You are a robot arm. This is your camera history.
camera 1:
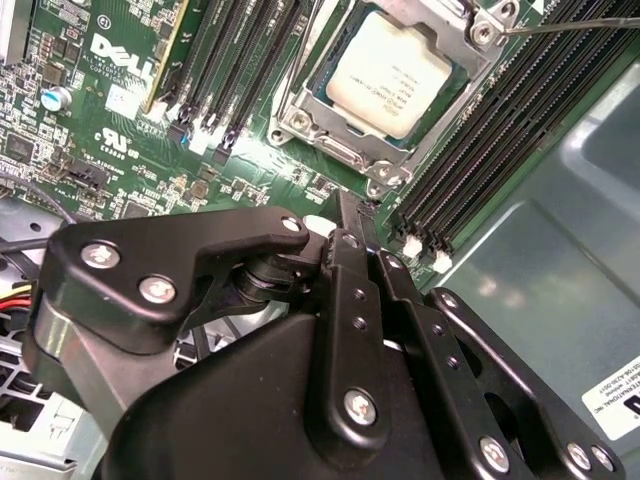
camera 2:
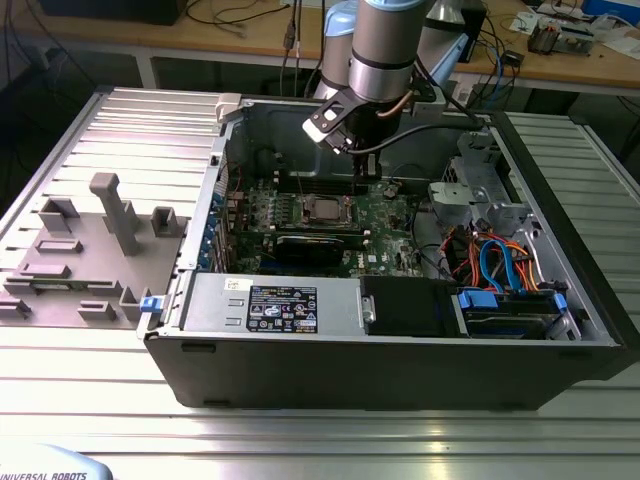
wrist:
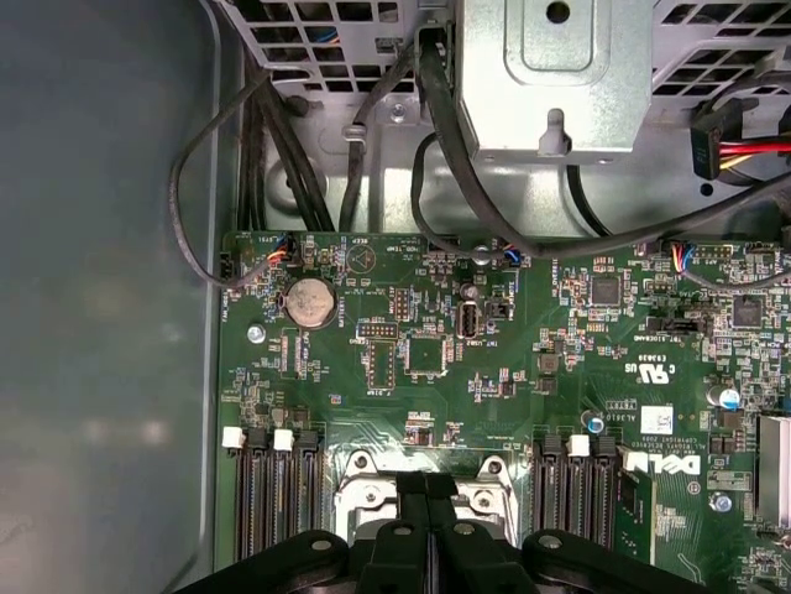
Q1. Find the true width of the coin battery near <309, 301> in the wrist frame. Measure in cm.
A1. Edge to edge, the coin battery near <309, 301> in the wrist frame spans 2.0 cm.

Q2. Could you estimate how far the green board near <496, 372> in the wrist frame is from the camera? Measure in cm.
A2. The green board near <496, 372> in the wrist frame appears at a camera distance of 20.4 cm.

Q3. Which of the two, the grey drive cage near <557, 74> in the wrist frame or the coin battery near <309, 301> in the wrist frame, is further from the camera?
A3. Between the grey drive cage near <557, 74> in the wrist frame and the coin battery near <309, 301> in the wrist frame, the greater distance from the camera belongs to the coin battery.

